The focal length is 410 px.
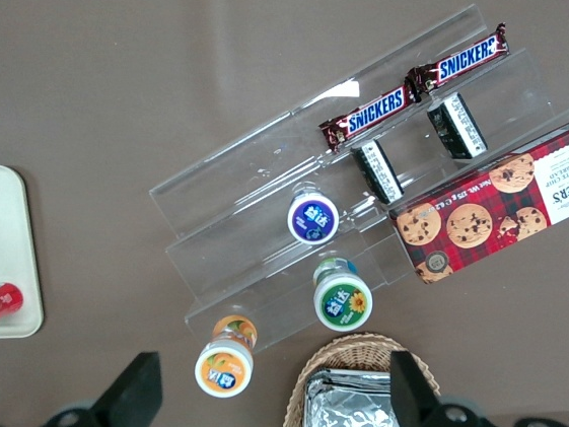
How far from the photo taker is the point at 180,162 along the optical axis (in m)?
0.57

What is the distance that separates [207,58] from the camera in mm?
556

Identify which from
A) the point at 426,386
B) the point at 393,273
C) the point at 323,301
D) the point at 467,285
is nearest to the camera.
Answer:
the point at 426,386

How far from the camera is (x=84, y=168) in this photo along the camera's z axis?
0.58 m

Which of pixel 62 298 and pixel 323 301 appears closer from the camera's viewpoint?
pixel 323 301

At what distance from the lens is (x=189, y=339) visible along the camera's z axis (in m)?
0.62

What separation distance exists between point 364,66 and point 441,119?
160mm

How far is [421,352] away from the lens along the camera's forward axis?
23.91 inches

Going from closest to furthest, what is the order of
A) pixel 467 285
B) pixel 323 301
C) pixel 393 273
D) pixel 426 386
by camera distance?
1. pixel 426 386
2. pixel 323 301
3. pixel 393 273
4. pixel 467 285

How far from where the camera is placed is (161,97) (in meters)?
0.56

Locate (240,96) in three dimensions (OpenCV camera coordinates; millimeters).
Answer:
(-60, -161, 560)

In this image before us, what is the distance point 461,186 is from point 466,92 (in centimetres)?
21.3

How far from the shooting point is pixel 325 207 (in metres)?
0.38

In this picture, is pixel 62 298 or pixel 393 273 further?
pixel 62 298

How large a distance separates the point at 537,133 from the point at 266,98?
1.225ft

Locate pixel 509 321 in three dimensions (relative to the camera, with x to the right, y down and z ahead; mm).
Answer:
(343, 164, 598)

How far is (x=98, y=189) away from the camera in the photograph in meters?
0.59

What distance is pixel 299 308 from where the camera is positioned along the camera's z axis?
546mm

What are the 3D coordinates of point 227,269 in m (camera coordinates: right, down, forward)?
(-0.083, 0.082, 0.595)

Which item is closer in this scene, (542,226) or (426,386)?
(426,386)

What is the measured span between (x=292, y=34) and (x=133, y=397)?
1.701 ft

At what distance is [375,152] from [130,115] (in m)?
0.34

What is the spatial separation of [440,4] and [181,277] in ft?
1.72
